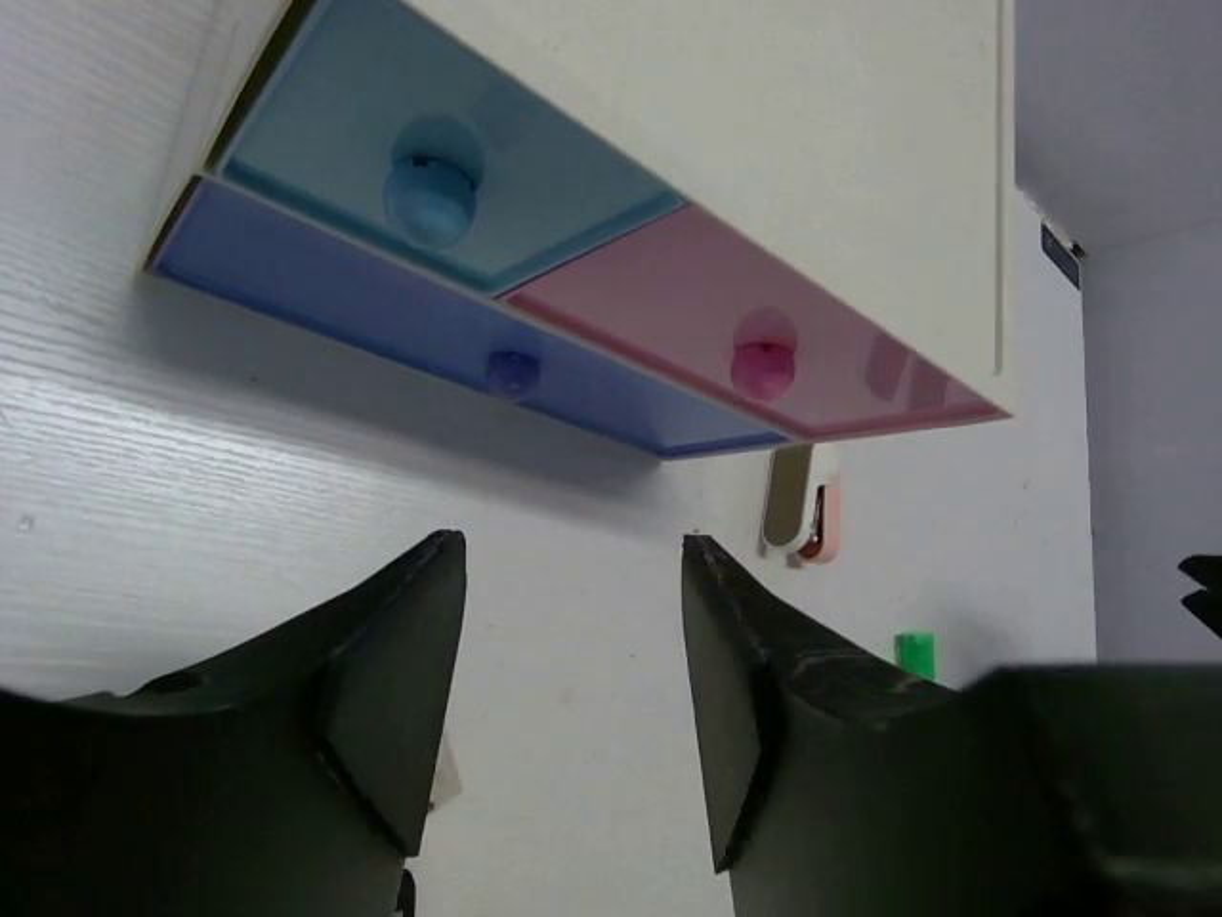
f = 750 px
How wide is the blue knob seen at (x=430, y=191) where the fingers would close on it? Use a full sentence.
A grasp on the blue knob seen at (x=430, y=191) requires a jaw opening of about 1.9 cm.
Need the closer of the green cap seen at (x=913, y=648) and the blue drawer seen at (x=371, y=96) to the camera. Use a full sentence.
The nearer to the camera, of the green cap seen at (x=913, y=648) and the blue drawer seen at (x=371, y=96), is the blue drawer.
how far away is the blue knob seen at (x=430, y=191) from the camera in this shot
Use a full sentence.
The blue knob seen at (x=430, y=191) appears at a camera distance of 15.2 cm.
